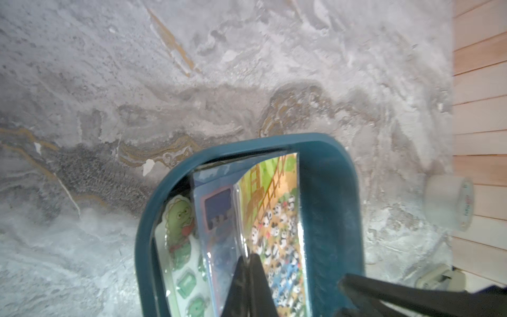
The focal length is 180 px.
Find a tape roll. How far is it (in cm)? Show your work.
Location: (449, 202)
Edges: (446, 228), (451, 174)
Span in pixels = sqrt((451 - 446)^2 + (228 - 174)^2) = 54 px
True span: about 9.6 cm
Depth = focal length * true span / span in pixels = 180 * 9.6 / 54 = 32.0 cm
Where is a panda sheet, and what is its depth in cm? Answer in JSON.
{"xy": [277, 219], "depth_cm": 13.7}
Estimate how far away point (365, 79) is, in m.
0.253
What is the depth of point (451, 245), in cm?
41.2
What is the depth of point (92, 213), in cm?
12.4
